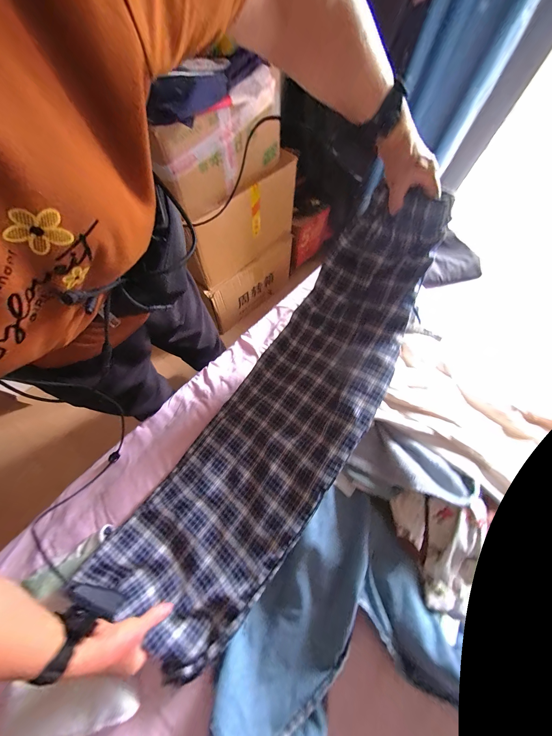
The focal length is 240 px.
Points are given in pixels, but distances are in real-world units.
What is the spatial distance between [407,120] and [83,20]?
0.367 meters

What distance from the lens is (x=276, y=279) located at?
4.051ft

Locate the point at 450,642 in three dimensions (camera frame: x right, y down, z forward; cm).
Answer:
(27.1, 42.5, 37.4)

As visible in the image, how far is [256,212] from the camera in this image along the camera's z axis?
0.891 metres

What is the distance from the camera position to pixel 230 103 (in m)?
0.596

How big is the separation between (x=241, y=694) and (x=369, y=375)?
1.846ft

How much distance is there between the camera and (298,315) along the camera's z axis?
57.5 centimetres

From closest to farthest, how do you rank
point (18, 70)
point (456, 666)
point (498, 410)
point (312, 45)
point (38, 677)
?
point (18, 70) < point (312, 45) < point (38, 677) < point (456, 666) < point (498, 410)

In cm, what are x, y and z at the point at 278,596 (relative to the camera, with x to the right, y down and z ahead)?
(0.4, 41.3, 43.5)

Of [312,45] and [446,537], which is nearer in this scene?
[312,45]

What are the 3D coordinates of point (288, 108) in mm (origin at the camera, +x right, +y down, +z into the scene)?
(48, -1001, 931)

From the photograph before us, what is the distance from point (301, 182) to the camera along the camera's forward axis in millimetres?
1133

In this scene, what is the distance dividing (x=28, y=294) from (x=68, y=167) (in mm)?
93

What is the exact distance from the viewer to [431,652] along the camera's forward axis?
359 mm

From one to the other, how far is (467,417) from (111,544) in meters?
0.820

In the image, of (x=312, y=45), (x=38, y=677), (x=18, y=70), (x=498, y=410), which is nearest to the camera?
(x=18, y=70)

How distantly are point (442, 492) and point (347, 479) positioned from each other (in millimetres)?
158

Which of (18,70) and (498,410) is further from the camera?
(498,410)

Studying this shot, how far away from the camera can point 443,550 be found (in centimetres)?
41.5

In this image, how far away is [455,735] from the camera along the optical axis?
0.401 metres

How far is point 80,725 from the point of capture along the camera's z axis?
0.361 meters

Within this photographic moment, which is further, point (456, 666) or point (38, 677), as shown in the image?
point (456, 666)

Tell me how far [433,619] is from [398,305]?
20.75 inches
